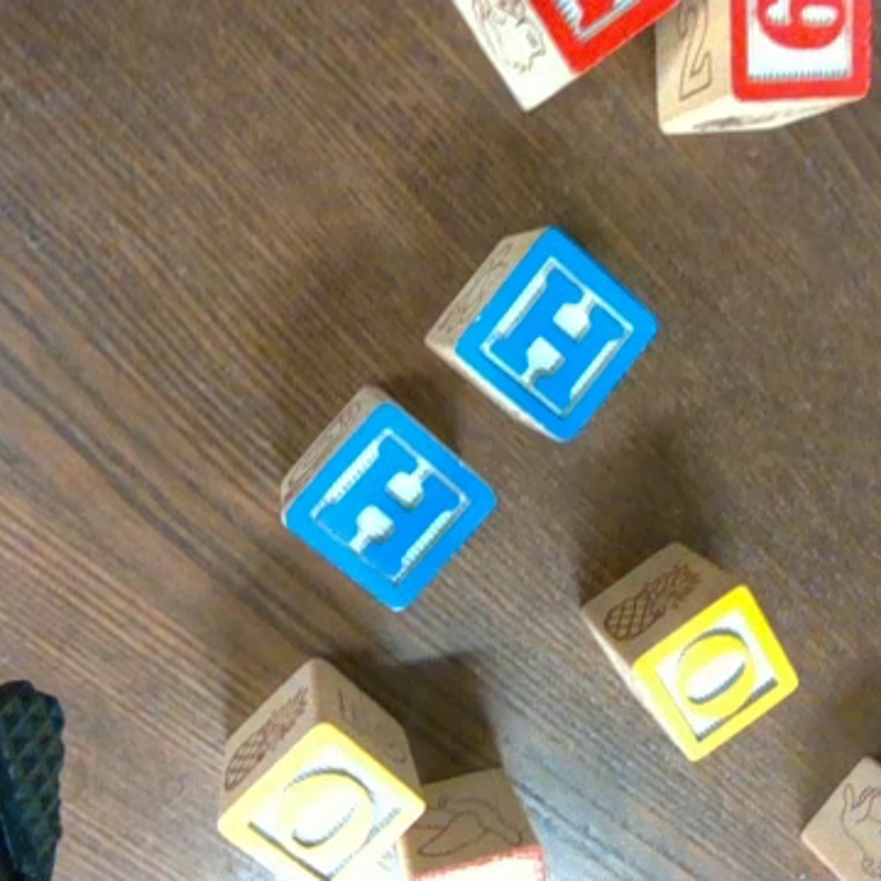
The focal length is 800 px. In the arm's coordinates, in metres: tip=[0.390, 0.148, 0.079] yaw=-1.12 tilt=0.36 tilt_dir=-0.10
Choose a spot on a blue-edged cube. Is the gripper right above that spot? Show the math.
Blue-edged cube: at (387, 502)
Going straight down, the gripper lands at: (388, 575)
Gap right in the picture ≈ 0.000 m
Gap up in the picture ≈ 0.014 m
Picture right, in the arm's axes = (cos(yaw), sin(yaw)) = (cos(-1.12), sin(-1.12)) = (0.436, -0.900)
Picture up, in the arm's axes = (-sin(yaw), cos(yaw)) = (0.900, 0.436)
Move = gap right × picture right + gap up × picture up = 0.000 × (0.436, -0.900) + 0.014 × (0.900, 0.436) = (0.013, 0.006) m
New position = tip + move = (0.390, 0.148) + (0.013, 0.006) = (0.403, 0.154) m
Distance to move = √(0.013² + 0.006²) = 0.014 m
Lined up (within 0.02 m)? 0.014 < 0.02, so yes
